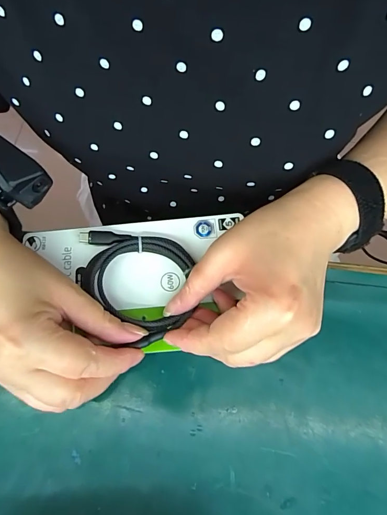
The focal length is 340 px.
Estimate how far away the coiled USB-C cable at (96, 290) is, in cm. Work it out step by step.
Opposite edges: (76, 271), (191, 271)
True size ≈ 8.4 cm
Apparent size = 191 - 76 = 115 px
Distance = focal length · true size / apparent size = 340 · 8.4 / 115 = 24.8 cm
